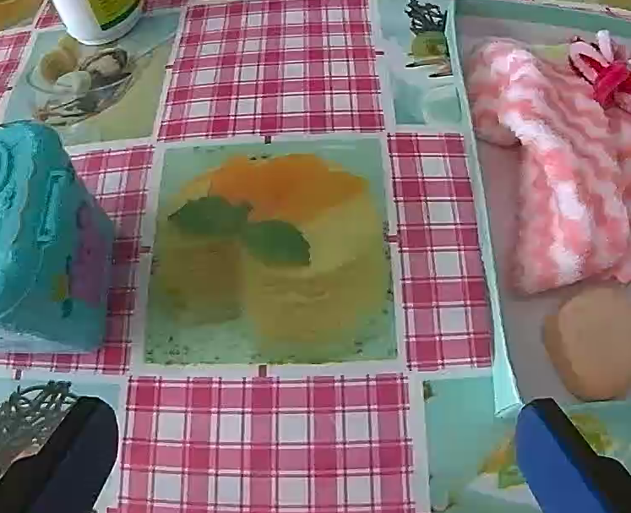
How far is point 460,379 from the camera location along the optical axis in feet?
0.689

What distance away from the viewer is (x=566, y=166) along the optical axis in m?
0.193

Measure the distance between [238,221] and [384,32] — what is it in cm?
15.6

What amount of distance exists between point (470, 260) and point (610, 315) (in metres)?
0.070

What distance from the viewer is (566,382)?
19.7cm

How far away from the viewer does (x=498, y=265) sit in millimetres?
224

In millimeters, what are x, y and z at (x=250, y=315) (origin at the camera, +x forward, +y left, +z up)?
(227, 29, -26)

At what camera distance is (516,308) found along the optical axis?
8.47 inches

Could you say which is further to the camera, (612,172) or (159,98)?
(159,98)

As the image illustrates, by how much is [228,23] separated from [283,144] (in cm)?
11.2

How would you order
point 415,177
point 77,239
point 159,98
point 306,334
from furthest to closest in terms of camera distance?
point 159,98, point 415,177, point 306,334, point 77,239

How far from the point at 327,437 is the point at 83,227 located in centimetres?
13.0

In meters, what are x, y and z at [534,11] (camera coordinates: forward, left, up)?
(0.270, -0.133, 0.149)

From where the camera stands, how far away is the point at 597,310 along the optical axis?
0.199 meters

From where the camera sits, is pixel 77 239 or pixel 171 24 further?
pixel 171 24

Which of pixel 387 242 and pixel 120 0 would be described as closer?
pixel 387 242

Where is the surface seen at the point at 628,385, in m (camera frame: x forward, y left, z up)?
(0.188, -0.134, -0.055)

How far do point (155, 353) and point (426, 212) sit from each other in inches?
5.55

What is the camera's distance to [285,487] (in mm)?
192

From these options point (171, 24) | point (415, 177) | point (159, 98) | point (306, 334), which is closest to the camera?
point (306, 334)

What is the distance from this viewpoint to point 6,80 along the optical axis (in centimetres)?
30.0

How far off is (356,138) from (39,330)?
0.177 metres

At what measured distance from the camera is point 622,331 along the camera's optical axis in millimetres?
194
